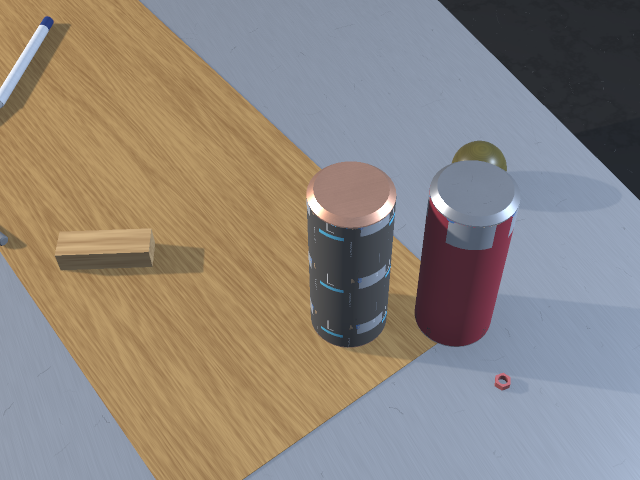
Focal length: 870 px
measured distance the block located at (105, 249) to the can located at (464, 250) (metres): 0.270
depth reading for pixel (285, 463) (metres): 0.542
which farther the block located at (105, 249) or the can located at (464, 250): block
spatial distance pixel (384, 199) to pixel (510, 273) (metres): 0.176
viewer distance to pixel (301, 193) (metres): 0.687
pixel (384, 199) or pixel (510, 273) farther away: pixel (510, 273)
